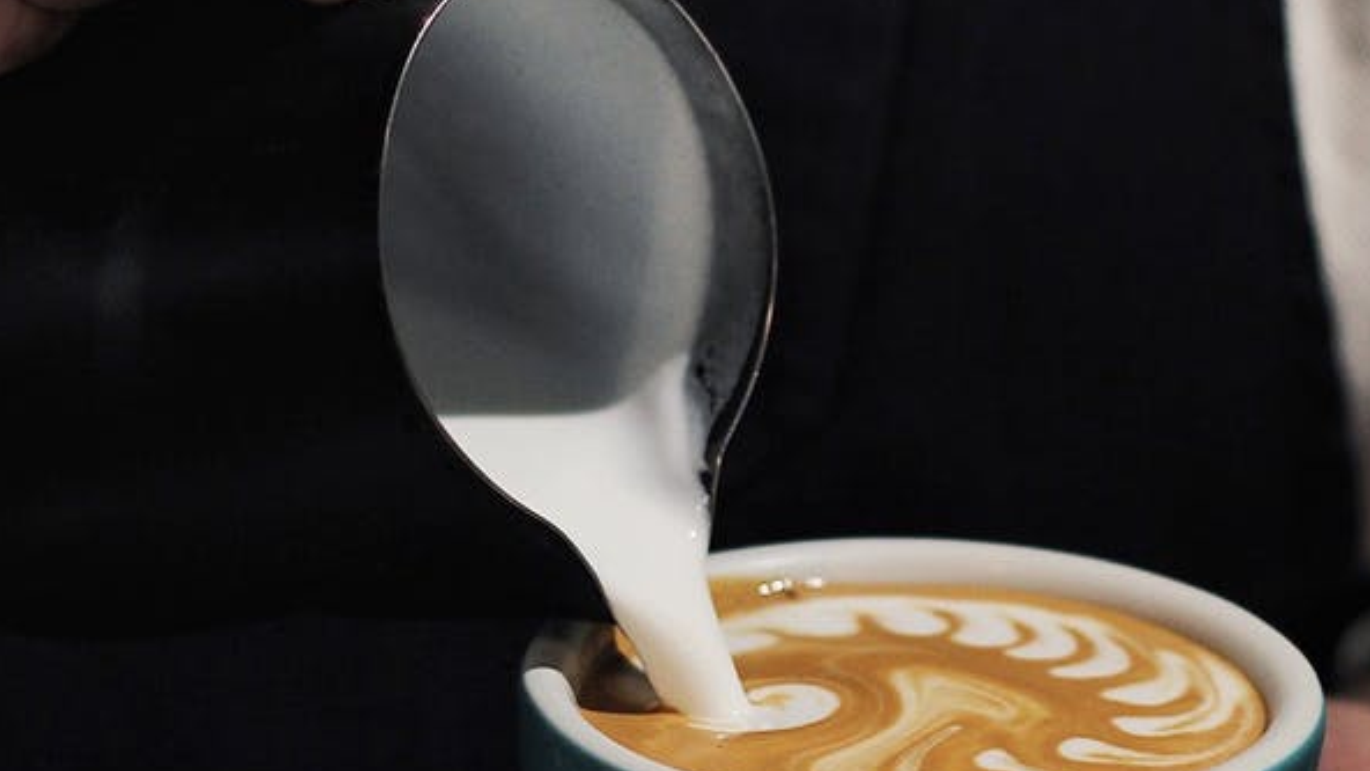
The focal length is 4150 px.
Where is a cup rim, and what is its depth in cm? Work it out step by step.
Pixel: (973, 570)
Edge pixels: (524, 681), (1317, 677)
Size in pixels = sqrt((1317 - 524)^2 + (681 - 677)^2) = 793 px
Real size ≈ 10.9 cm
Distance from the camera = focal length * real size / size in pixels = 4150 * 10.9 / 793 = 57.0 cm
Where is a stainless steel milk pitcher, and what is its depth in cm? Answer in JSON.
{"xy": [281, 272], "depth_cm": 50.0}
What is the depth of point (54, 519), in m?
0.52
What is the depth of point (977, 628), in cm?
58.8
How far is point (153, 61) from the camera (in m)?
0.51
